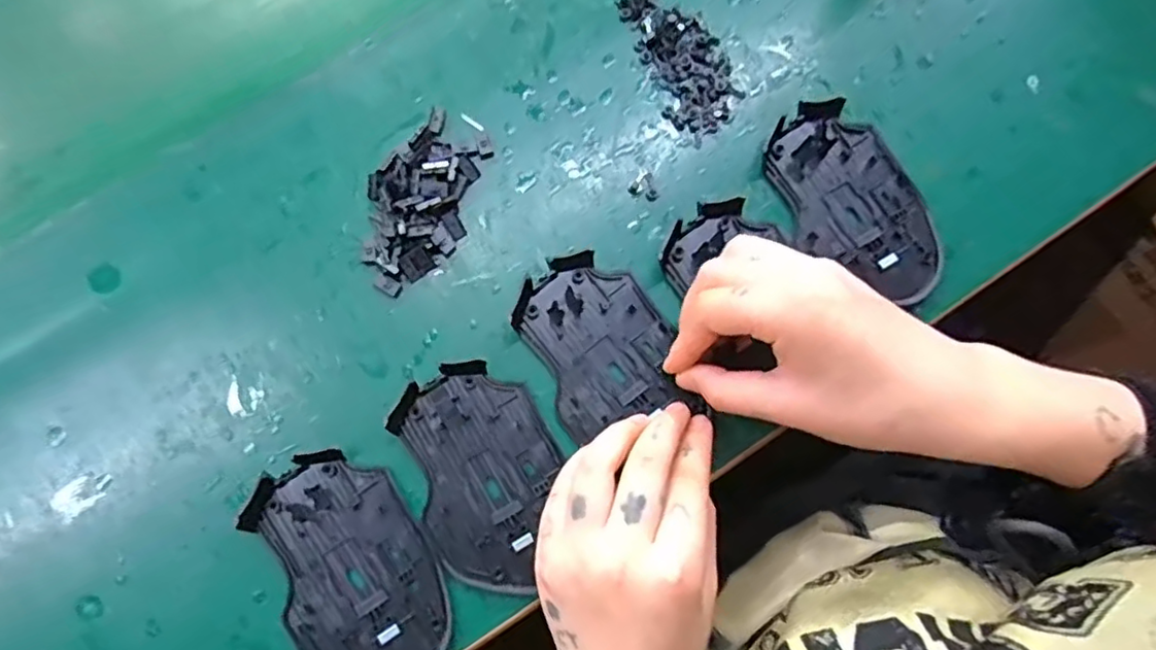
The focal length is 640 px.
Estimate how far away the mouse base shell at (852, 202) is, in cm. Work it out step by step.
Endpoints: (786, 118), (916, 307)
Physical span ≈ 12.3 cm
Span in the image = √((916 − 786)² + (307 − 118)²) = 229 px
Distance from the camera = focal length × physical span / span in the image = 640 × 12.3 / 229 = 34.4 cm
